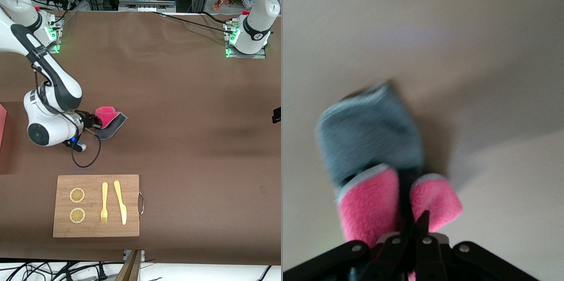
Prompt: If I'm looking through this camera, how far away is the point at (307, 239)? (Unit: centimeters) A rough figure will do. Spell it out.
Response: thirty-four centimetres

Prompt: Find the real distance, not the image one, between the pink-and-grey folded cloth near (371, 155) and the point at (312, 219). (Unit: centimeters) A rough figure will do. Spell it out.
Response: eighteen centimetres

Prompt: How distant is the point at (415, 112) from the point at (307, 239)? (Unit: centimeters) A rough figure will do. Spell it out.
Response: twenty-nine centimetres

Prompt: Need the farther of the point at (327, 221) and the pink-and-grey folded cloth near (371, 155) from the camera.
Response: the point at (327, 221)

Prompt: What's the depth to the point at (310, 154)? (Unit: centimeters) A rough figure will do. Spell it out.
Response: twenty-one centimetres

Prompt: Give the depth of the point at (415, 112) relative to the camera. (Unit: centimeters) A rough figure will do. Spell it out.
Response: eighteen centimetres

Prompt: Can you tell me which is farther away, the point at (312, 219) or the point at (427, 68)?
Response: the point at (312, 219)

